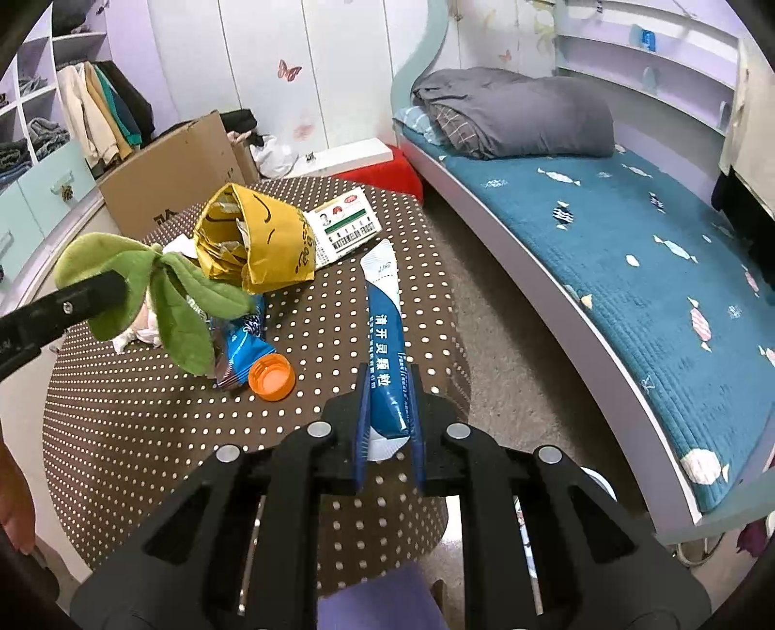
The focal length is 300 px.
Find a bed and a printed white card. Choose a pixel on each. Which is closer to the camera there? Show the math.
Bed: at (606, 233), depth ≈ 66.2 cm
Printed white card: at (347, 228), depth ≈ 24.9 cm
Depths: 24.9 < 66.2
Closer to the camera: printed white card
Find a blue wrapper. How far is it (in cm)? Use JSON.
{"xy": [242, 349], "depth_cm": 17.7}
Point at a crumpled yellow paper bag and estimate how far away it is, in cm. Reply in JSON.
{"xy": [257, 243], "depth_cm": 16.2}
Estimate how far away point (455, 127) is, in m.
0.97
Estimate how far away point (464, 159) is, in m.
1.03
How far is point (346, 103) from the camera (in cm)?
131.1
